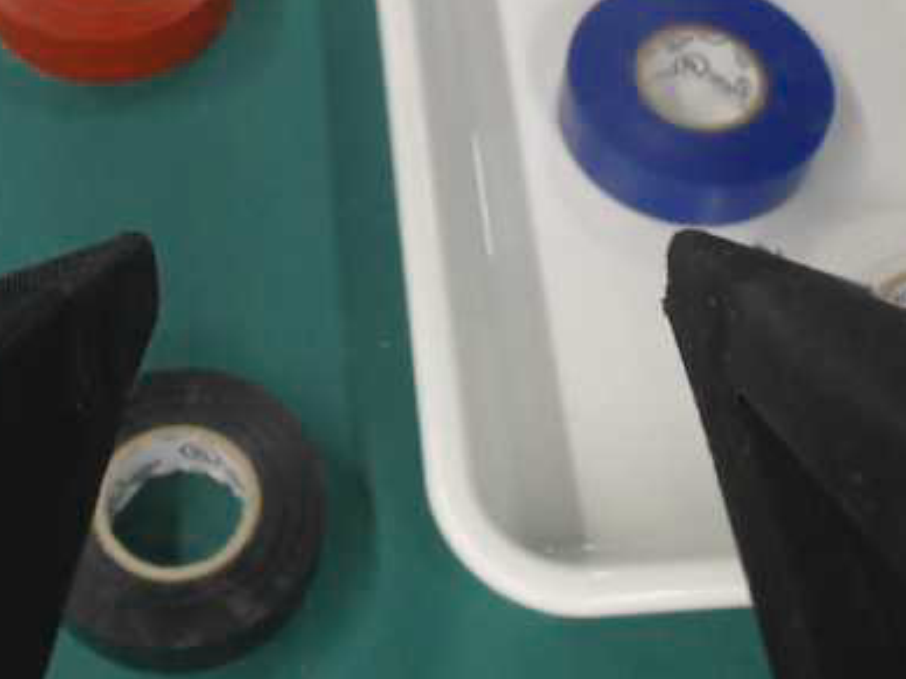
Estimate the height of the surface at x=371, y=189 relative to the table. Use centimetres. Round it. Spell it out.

Zero centimetres.

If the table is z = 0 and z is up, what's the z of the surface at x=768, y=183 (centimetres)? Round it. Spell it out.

Two centimetres.

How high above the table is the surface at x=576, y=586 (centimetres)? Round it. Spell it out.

Four centimetres.

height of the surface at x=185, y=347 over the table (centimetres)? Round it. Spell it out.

Zero centimetres.

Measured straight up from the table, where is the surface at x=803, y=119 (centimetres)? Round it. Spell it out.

Two centimetres.

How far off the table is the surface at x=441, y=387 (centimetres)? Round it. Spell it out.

Four centimetres.

